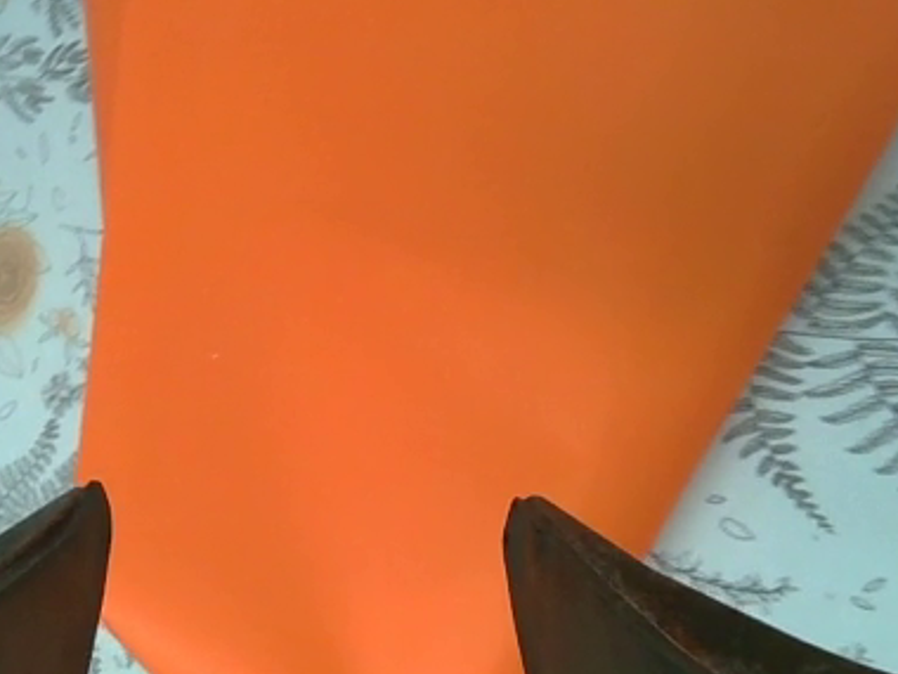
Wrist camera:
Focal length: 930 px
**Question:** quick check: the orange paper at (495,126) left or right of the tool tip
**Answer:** right

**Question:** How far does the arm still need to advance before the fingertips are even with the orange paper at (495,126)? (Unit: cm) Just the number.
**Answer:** 13.3

